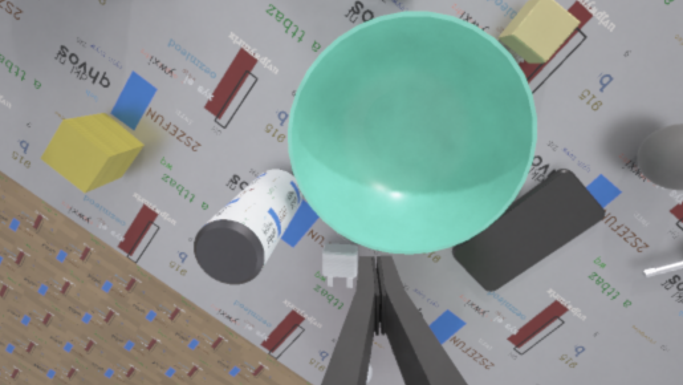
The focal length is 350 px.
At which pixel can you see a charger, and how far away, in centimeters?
[340,262], 37.3 centimeters

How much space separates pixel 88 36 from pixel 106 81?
0.145 ft

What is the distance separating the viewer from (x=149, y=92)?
1.162 ft

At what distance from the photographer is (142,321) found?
1516mm

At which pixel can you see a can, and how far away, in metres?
(248, 229), 0.247 metres

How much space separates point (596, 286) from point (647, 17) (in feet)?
0.862

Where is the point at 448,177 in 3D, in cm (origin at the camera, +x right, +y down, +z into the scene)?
(10.3, -1.6, 33.2)

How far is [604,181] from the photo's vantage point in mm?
335

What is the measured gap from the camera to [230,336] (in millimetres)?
1491

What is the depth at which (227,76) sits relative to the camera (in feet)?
1.114

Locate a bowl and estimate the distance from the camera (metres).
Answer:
(413, 132), 0.335 metres

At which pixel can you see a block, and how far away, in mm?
[539,29], 265 mm

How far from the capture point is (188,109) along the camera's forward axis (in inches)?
14.01

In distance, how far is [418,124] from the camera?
0.331m

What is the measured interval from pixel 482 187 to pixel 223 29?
0.279 m

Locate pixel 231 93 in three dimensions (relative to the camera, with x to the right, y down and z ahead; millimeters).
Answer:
(-110, -100, 345)

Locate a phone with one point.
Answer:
(529, 230)

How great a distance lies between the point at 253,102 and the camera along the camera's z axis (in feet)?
1.135
